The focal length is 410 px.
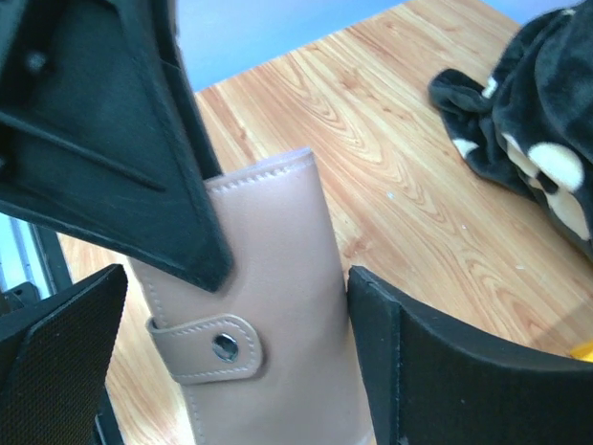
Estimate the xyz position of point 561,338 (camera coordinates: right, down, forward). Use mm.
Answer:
(237, 104, 395)

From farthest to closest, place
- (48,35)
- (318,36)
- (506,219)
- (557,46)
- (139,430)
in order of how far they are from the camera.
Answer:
(318,36), (506,219), (557,46), (139,430), (48,35)

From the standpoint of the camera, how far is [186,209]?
120mm

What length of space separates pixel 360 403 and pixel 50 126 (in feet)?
0.44

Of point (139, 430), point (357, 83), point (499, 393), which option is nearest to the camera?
point (499, 393)

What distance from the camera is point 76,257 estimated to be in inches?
17.16

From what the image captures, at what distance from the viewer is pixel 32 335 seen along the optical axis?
0.269ft

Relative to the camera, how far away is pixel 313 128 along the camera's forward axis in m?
0.53

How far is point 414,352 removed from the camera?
9.2 cm

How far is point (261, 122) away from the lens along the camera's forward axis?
54.2 cm

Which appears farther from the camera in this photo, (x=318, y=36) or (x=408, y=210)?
(x=318, y=36)

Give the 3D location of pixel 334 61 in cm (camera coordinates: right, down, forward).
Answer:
(5.3, -23.2, 60.2)

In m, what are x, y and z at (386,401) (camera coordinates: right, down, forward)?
(0.023, 0.047, 0.110)

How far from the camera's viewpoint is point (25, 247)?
444 millimetres

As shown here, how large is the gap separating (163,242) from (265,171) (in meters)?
0.04

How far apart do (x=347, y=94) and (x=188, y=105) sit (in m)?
0.47

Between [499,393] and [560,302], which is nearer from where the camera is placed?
[499,393]

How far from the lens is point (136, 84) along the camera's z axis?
0.11 metres

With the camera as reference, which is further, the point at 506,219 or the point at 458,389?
the point at 506,219

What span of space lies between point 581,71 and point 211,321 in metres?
0.37

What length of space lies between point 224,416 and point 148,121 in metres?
0.10

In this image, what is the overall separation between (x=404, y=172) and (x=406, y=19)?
11.73 inches

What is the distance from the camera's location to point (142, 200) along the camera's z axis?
0.12 meters
